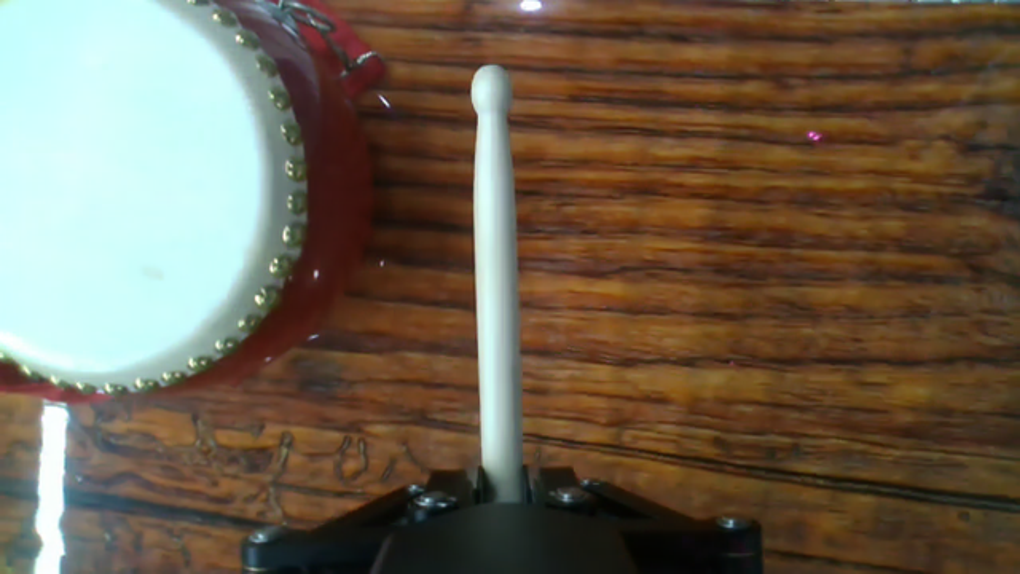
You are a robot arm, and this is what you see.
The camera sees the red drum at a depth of 27.1 centimetres.
